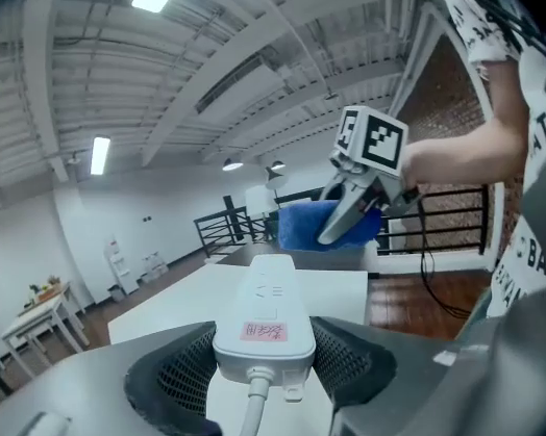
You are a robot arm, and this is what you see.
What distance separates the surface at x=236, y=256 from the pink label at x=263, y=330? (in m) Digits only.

0.85

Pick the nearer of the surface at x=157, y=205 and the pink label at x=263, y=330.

pink label at x=263, y=330

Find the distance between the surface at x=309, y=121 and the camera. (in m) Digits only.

4.31

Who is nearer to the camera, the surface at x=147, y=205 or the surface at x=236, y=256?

surface at x=236, y=256

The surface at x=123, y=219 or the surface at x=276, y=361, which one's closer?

surface at x=276, y=361

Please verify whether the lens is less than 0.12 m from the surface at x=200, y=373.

Yes

